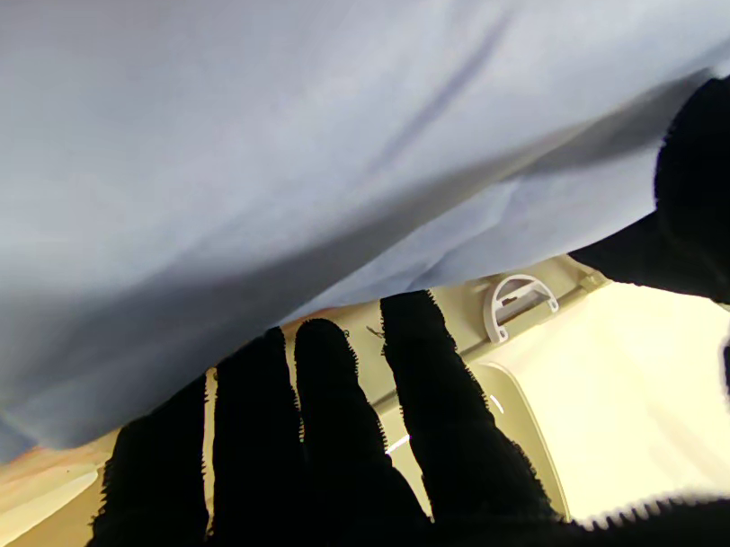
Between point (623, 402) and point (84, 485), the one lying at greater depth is point (623, 402).
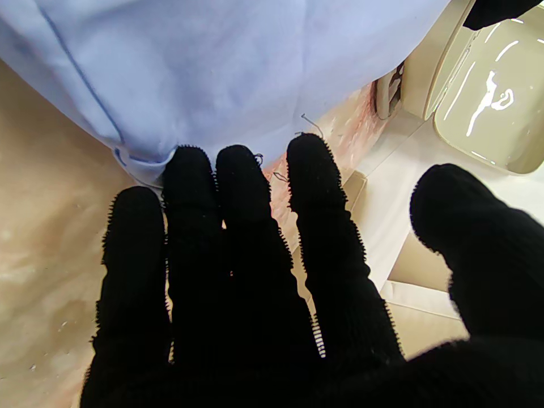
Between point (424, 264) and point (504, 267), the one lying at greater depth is point (424, 264).
